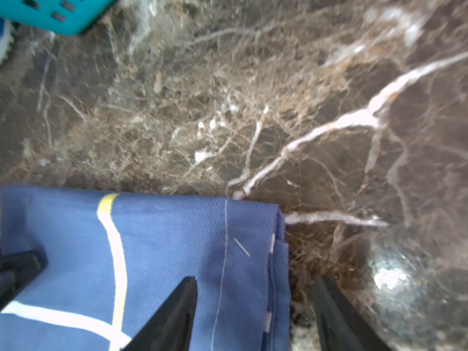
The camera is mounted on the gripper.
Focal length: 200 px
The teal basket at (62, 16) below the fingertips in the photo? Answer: No.
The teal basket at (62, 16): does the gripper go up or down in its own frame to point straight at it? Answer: Go up.
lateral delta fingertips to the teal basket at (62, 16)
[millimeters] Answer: From here, 128 millimeters to the left.
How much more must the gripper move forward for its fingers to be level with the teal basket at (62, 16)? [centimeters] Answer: Approximately 9.8 centimeters.
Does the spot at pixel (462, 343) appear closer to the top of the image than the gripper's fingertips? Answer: No.
